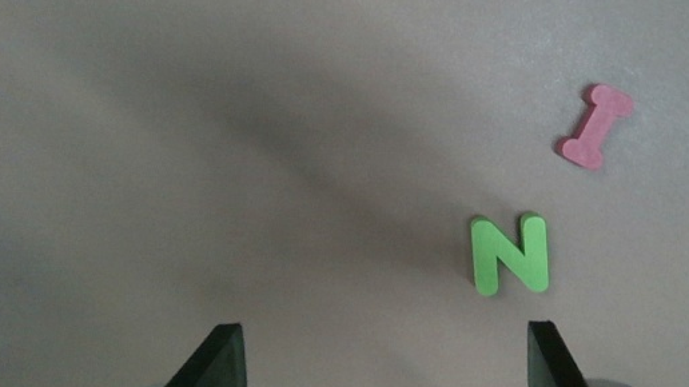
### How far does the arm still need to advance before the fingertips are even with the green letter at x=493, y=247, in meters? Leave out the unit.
0.042

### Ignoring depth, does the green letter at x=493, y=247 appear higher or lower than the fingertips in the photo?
higher

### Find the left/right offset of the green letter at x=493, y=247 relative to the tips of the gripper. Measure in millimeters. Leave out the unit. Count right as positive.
40

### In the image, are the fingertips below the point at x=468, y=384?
no

